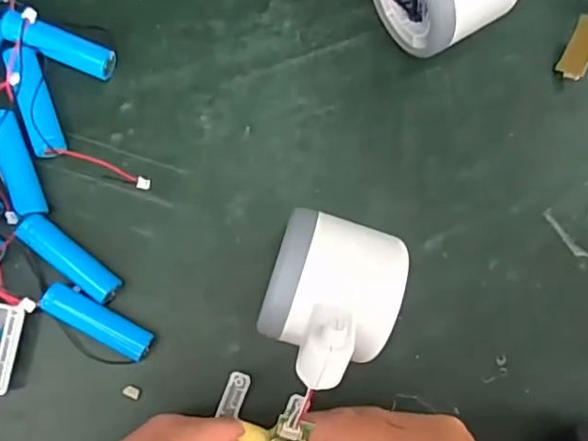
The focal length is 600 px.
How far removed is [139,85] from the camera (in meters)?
0.309

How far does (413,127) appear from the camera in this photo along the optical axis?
314 mm

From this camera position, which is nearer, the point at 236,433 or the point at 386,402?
the point at 236,433

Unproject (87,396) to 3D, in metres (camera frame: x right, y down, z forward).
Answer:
(-0.096, 0.083, 0.283)

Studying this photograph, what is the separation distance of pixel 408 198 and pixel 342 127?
0.163ft

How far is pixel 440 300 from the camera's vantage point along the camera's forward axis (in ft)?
0.974

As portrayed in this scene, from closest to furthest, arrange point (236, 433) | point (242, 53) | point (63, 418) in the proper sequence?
point (236, 433), point (63, 418), point (242, 53)

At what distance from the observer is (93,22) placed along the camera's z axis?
31.2 cm

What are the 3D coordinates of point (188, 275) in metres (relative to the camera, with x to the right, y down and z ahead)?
(-0.050, 0.028, 0.295)

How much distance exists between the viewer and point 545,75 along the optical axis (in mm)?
321

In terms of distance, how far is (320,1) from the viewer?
32.4 cm

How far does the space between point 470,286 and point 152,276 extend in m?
0.158

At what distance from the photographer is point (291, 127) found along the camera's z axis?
311 millimetres

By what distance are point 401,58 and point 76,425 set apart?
24.3 cm

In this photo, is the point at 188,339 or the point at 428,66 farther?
the point at 428,66

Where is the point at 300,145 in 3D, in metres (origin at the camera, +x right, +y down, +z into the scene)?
(0.004, -0.037, 0.309)

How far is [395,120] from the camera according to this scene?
0.314 metres

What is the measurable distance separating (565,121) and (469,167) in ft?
0.197

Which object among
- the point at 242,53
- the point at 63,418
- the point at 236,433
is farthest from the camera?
the point at 242,53

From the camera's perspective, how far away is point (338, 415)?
24.7 centimetres

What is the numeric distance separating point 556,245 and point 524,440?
102 mm

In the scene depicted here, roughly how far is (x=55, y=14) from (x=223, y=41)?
8.0cm

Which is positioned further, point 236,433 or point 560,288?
point 560,288
